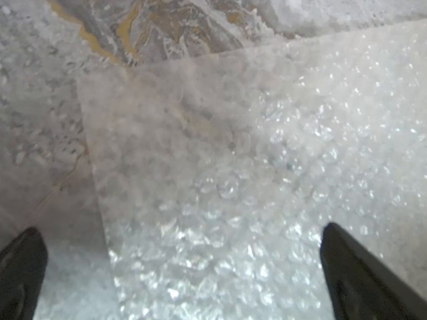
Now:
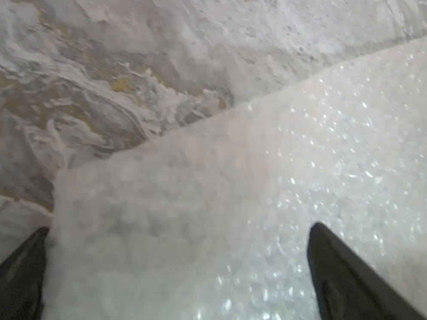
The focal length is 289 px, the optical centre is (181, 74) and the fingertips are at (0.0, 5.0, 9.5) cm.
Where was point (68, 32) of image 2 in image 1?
out of view
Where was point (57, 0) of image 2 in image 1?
out of view
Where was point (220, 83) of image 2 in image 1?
[308, 32]
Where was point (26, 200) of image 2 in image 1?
[160, 97]
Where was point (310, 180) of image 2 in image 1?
[356, 126]
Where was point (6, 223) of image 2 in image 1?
[145, 112]
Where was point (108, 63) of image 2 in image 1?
out of view
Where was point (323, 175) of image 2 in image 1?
[370, 124]
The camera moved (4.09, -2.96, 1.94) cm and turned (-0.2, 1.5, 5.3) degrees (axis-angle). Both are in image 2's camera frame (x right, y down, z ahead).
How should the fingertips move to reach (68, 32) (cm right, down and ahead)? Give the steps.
In image 1: out of view, so can't triangulate
Depth ≈ 10.4 cm
Right of the camera = (x − centre x) × depth / focal length = (68 − 181) × 10.4 / 289 = -4.1 cm
Down from the camera = (y − centre y) × depth / focal length = (32 − 74) × 10.4 / 289 = -1.5 cm
From the fingertips = (right, down, depth) − fingertips = (-4.1, -1.5, 10.4) − (0.0, 5.0, 9.5) = (-4.1, -6.5, 0.9) cm
Would closing now pinch that exact spot? no
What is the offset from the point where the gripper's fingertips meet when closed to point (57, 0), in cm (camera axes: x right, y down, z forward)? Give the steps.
In image 1: out of view, so can't triangulate
Depth ≈ 10.3 cm
Right of the camera = (x − centre x) × depth / focal length = (57 − 181) × 10.3 / 289 = -4.4 cm
Down from the camera = (y − centre y) × depth / focal length = (0 − 74) × 10.3 / 289 = -2.6 cm
From the fingertips = (right, down, depth) − fingertips = (-4.4, -2.6, 10.3) − (0.0, 5.0, 9.5) = (-4.4, -7.6, 0.8) cm
Would closing now pinch that exact spot? no
